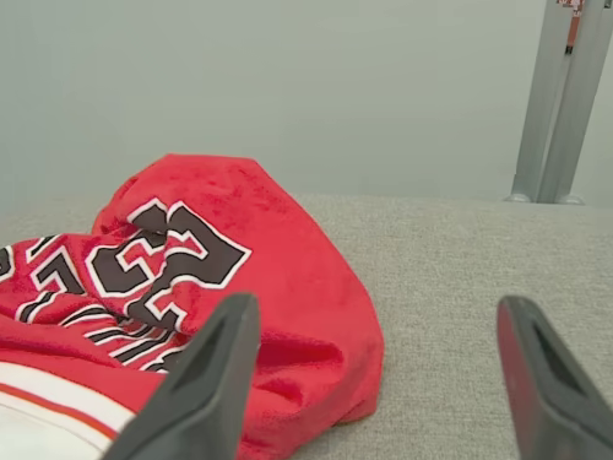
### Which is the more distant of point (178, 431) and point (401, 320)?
point (401, 320)

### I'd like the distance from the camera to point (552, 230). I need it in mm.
396

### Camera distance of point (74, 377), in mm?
234

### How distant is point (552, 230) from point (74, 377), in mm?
310

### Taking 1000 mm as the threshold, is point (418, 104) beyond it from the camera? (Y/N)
N

